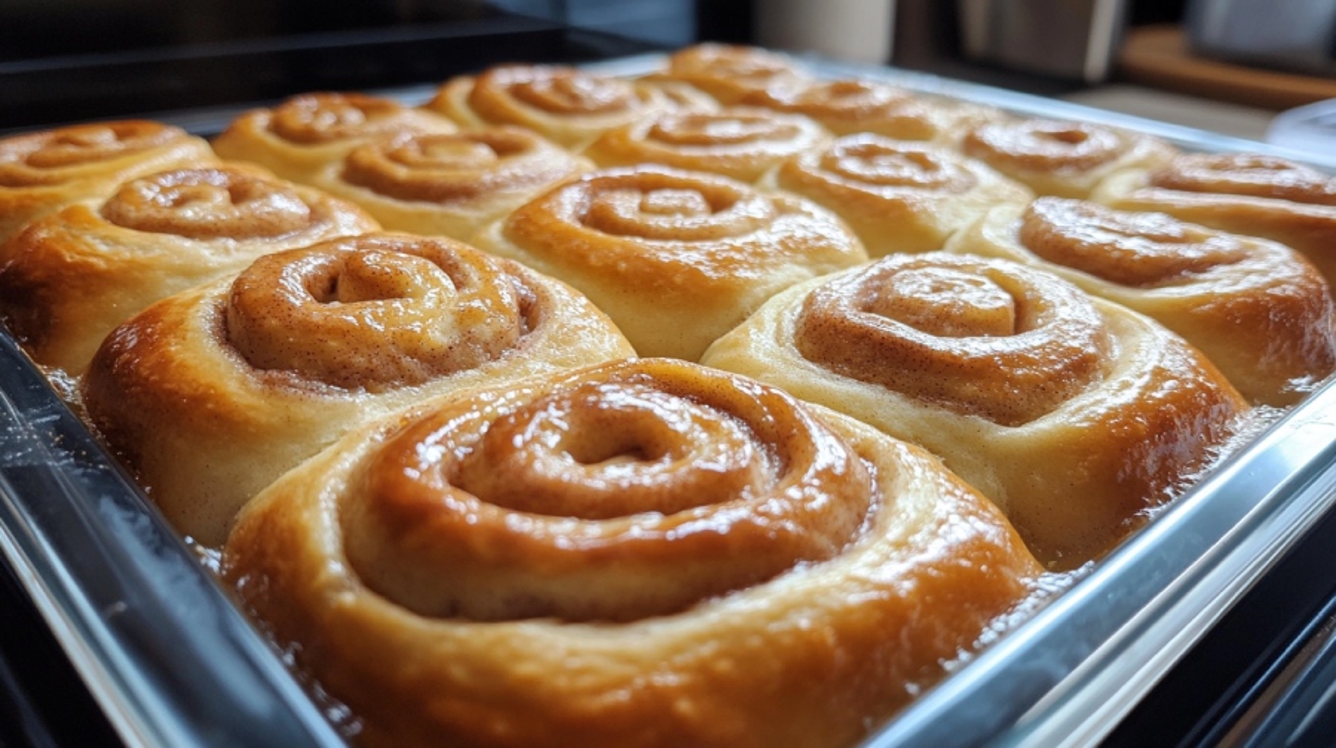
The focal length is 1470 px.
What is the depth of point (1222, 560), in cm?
19.5
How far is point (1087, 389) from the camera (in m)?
0.244
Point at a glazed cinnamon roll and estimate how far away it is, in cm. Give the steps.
Pixel: (315, 362)
Edge pixels: (97, 425), (564, 287)
Size in pixels = sqrt((564 - 97)^2 + (425 - 287)^2) = 487 px
Real size: about 8.0 cm
Distance = focal length * real size / size in pixels = 1470 * 8.0 / 487 = 24.1 cm
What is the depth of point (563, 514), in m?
0.194
